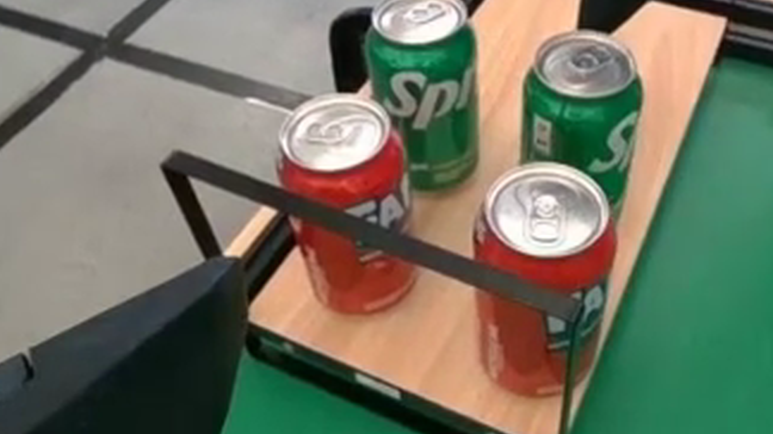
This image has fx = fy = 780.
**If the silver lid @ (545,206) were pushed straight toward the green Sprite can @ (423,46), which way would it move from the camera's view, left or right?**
left

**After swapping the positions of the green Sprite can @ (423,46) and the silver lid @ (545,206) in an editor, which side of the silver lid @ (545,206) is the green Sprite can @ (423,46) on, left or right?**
right

